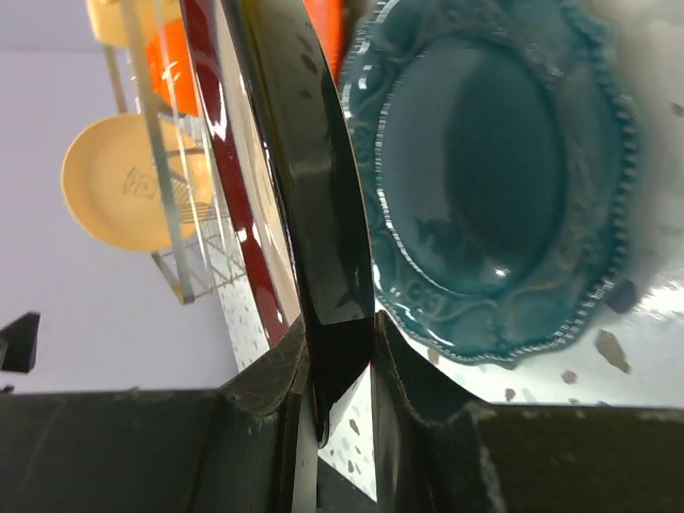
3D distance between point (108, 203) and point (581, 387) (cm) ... 63.6
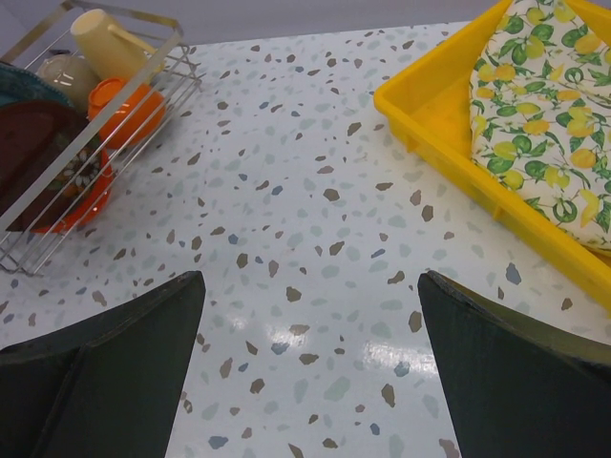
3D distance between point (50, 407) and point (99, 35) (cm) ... 61.6
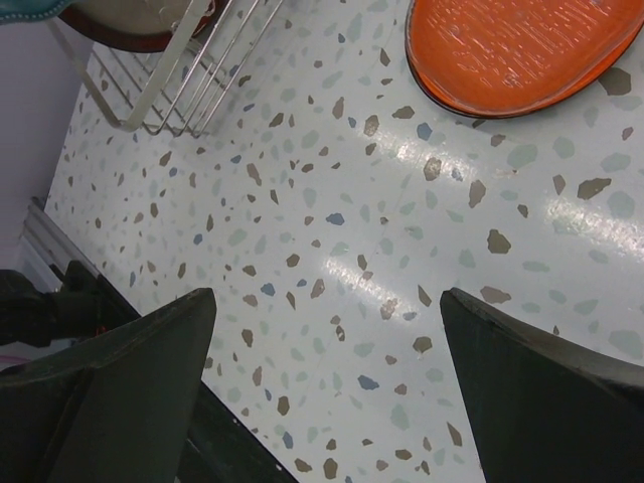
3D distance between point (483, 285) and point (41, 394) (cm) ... 28.0
